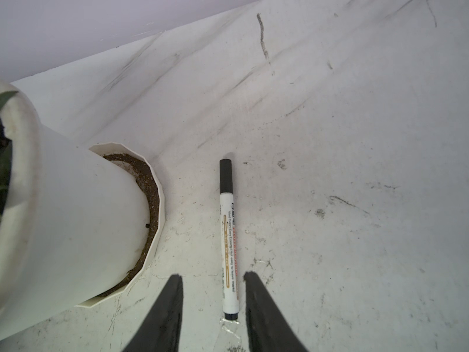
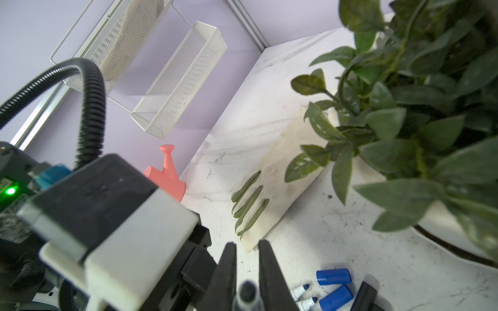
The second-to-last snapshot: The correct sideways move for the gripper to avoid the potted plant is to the right.
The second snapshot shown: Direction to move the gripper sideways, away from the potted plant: left.
